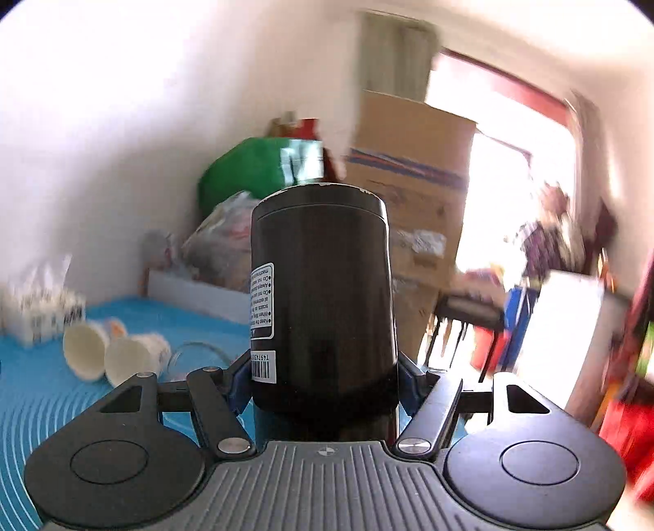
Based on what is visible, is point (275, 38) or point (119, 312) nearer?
point (119, 312)

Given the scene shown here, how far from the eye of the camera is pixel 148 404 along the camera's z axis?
2.67 inches

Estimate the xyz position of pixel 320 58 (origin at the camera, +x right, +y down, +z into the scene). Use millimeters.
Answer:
(-48, -1379, 1473)

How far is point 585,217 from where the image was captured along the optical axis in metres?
1.51

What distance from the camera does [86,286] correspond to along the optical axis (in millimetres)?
436

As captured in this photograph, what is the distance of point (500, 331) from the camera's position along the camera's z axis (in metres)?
0.65

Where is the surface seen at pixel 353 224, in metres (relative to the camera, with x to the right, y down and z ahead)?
(0.009, -0.021, 0.102)

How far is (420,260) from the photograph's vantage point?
537mm

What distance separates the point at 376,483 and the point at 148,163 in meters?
0.70

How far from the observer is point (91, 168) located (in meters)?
0.38

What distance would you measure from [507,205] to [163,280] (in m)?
2.79

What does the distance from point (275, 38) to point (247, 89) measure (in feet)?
1.02

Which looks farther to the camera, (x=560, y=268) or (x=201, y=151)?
(x=560, y=268)

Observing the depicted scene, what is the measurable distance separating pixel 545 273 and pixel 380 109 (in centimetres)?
185.0

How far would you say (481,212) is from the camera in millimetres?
2671

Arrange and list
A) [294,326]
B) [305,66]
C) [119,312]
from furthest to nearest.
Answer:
[305,66] > [119,312] > [294,326]

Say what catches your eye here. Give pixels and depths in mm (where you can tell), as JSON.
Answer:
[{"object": "black cup", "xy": [323, 294], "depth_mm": 98}, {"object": "blue mat", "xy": [36, 400]}]

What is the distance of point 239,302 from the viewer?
23.34 inches
